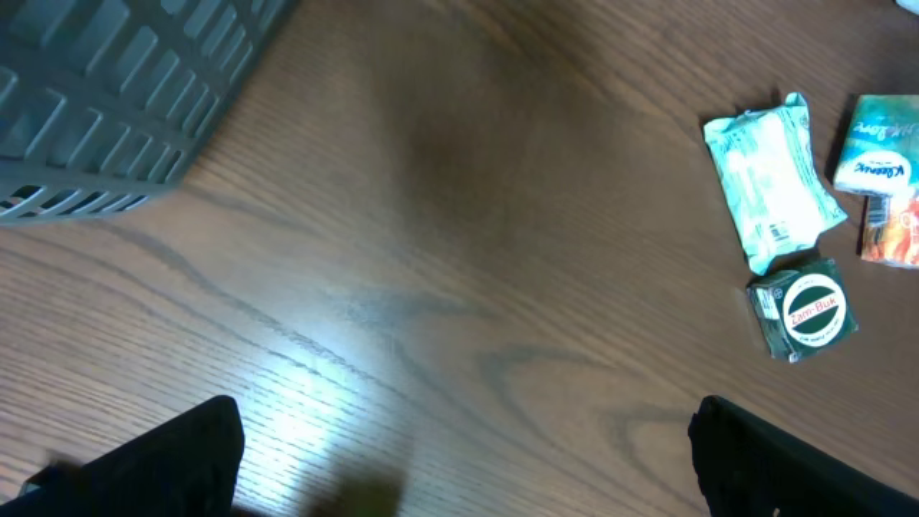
At what distance from the camera does the teal packet seen at (879, 160) appear? (Unit: cm) Answer in JSON. -> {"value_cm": 35.0}
How far apart are the fingertips and the round logo seen at (814, 299)? (Unit: cm) Answer in JSON. -> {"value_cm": 37.6}
what's the side-to-side gap from the fingers to the teal packet seen at (879, 160)
(Unit: cm) Answer in JSON. Positive means right. -> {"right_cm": 31.5}
how far forward along the gripper's pointing direction is the small barcode seen at (879, 206) relative to the finger tips
(Unit: cm) Answer in JSON. -> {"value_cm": 28.2}
Which way should I jog the tool to line it up with the small barcode seen at (879, 206), left or right? Answer in JSON. -> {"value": "right"}
